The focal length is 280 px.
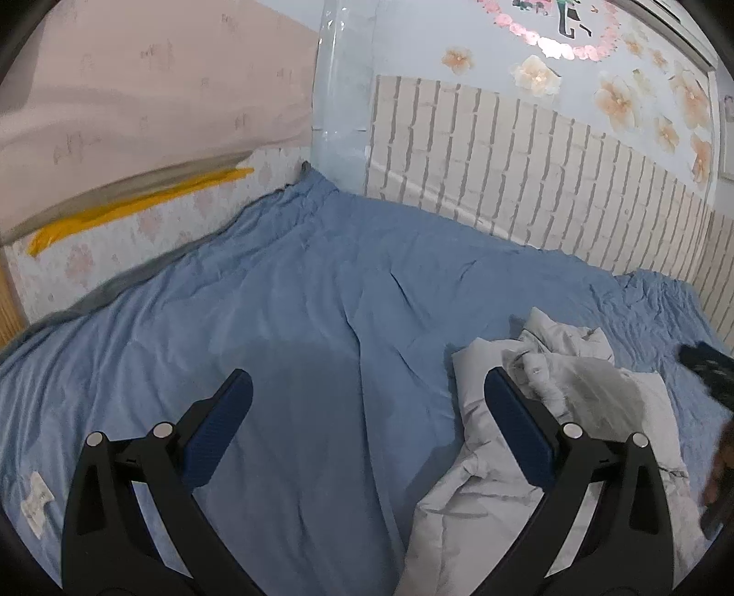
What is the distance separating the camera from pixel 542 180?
3.546 feet

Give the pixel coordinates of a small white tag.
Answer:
(35,502)

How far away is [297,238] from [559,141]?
1.21 m

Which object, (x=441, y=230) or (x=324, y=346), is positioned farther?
(x=441, y=230)

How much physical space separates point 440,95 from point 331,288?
3.395 feet

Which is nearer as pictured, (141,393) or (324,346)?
(141,393)

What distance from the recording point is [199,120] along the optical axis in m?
0.55

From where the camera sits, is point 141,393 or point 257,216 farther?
point 257,216

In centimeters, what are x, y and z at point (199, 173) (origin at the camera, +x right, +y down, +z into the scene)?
(-45.3, -34.0, 62.9)

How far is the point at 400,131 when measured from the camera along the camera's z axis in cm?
113.8

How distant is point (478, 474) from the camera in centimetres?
24.8

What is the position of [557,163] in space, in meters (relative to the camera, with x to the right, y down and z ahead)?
(0.864, -0.621, 1.013)

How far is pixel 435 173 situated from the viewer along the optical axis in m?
1.21

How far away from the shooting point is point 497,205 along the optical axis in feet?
3.95

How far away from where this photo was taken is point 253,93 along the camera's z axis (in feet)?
2.27

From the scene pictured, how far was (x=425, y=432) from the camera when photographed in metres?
0.35

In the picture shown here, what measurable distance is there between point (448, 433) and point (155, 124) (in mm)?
826

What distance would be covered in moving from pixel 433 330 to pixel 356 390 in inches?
8.27

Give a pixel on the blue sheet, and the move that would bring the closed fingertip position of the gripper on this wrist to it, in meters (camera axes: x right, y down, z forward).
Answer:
[321,298], offset (-0.092, -0.036, 0.439)
